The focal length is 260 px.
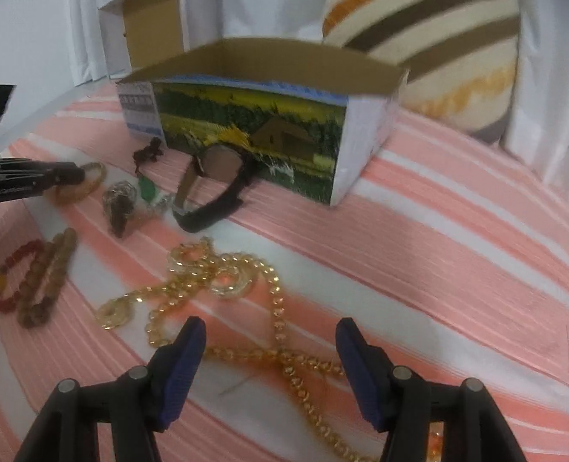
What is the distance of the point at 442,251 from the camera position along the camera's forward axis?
17.4 centimetres

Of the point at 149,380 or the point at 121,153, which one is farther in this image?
the point at 121,153

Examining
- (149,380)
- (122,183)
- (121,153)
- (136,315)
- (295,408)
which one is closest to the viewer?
(149,380)

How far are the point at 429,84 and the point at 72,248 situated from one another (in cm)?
52.8

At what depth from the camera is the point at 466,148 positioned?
32.4 cm

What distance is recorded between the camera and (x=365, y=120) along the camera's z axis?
0.506 ft

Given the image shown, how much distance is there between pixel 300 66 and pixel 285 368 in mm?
355

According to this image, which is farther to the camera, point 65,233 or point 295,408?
point 65,233

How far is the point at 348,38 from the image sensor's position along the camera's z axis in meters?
0.37

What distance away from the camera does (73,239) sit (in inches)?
6.23

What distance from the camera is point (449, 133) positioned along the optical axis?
355mm

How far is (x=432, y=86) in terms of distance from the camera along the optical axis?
13.63 inches

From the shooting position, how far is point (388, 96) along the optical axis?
15.5 centimetres

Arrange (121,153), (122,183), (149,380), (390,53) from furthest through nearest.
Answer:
(390,53) > (121,153) > (122,183) > (149,380)

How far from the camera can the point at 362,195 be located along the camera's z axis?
212 mm

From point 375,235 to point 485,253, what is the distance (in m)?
0.11

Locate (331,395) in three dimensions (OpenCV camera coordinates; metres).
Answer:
(0.024, 0.078, 0.106)

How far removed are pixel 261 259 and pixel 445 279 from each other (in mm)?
128

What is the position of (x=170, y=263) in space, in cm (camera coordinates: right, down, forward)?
(-7.0, 1.9, 15.1)

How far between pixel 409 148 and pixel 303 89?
0.671 feet

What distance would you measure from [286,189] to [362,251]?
7.8 centimetres

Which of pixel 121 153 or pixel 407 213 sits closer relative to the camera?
pixel 407 213

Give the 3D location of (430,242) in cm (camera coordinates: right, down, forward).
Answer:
(11.3, 0.7, 18.0)
